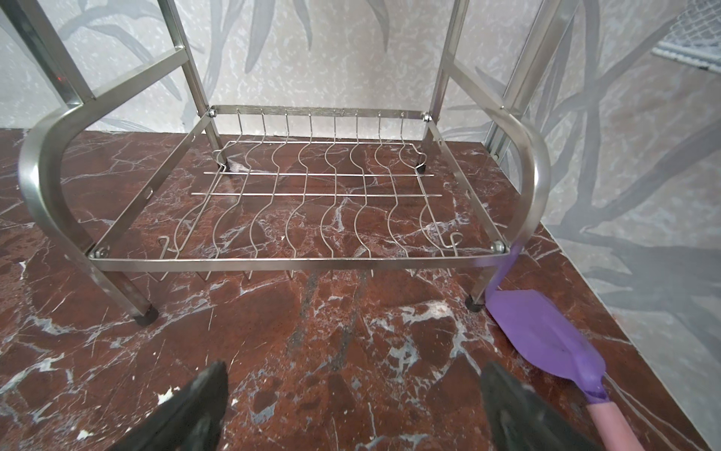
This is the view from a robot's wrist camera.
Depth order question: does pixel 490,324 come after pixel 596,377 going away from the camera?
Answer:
yes
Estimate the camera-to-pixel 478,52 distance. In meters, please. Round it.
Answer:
0.43m
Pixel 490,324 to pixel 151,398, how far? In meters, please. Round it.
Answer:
0.29m
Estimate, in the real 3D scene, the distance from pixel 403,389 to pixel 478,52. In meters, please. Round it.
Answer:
0.49m
